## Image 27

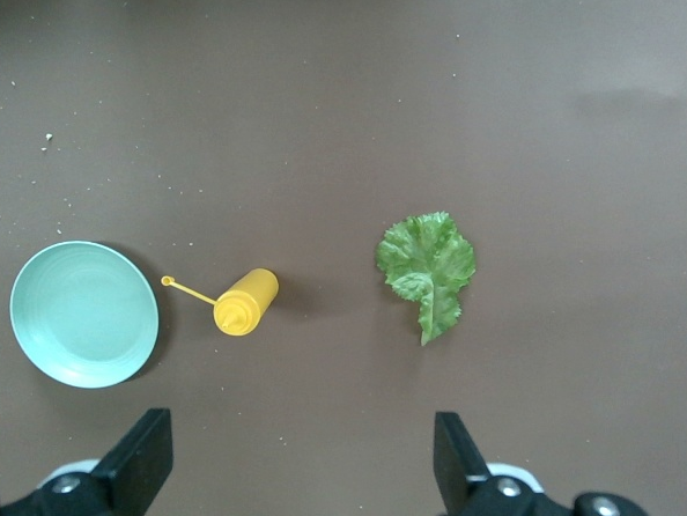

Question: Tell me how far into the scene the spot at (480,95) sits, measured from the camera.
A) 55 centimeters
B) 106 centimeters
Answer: A

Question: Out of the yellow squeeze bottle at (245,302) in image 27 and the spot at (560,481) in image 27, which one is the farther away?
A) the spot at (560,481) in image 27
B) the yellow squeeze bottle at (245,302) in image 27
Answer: A

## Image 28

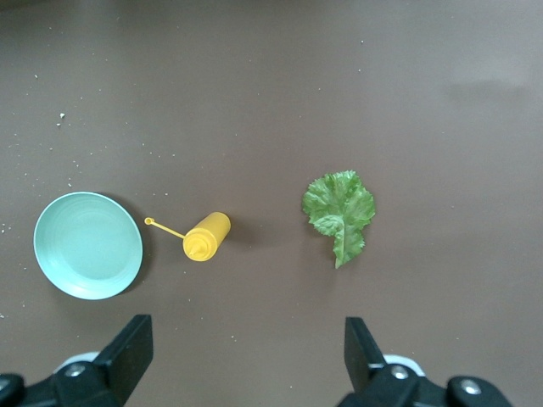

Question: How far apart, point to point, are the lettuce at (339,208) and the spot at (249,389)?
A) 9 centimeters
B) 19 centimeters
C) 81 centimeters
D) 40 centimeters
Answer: D

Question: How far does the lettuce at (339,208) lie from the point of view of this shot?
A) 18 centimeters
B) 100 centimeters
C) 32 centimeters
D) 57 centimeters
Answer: D

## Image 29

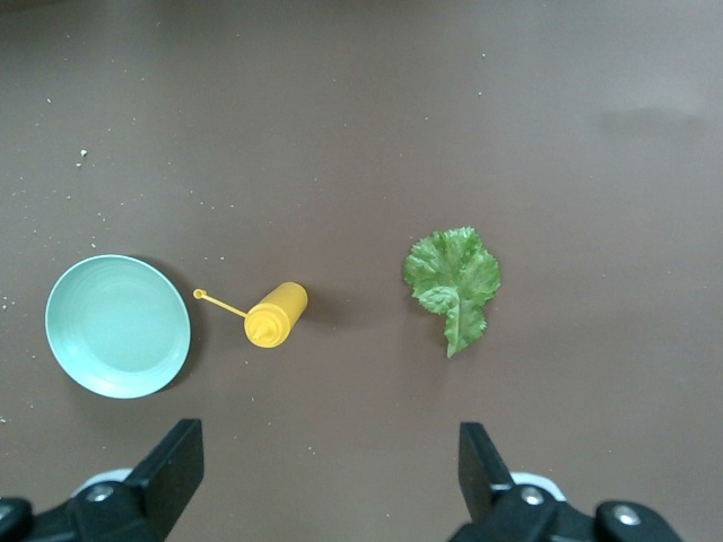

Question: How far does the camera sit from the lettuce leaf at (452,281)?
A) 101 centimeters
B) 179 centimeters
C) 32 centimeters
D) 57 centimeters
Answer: D

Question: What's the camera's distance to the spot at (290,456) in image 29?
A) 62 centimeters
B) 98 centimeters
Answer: A

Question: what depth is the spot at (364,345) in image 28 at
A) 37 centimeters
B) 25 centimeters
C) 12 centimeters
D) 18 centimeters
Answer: C

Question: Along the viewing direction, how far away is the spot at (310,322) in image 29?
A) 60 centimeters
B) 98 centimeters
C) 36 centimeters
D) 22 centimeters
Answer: A

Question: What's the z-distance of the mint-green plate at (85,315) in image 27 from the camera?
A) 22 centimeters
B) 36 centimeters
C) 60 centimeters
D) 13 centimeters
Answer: C

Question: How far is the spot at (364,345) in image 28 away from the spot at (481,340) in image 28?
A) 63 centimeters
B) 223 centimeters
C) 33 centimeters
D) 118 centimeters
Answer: A

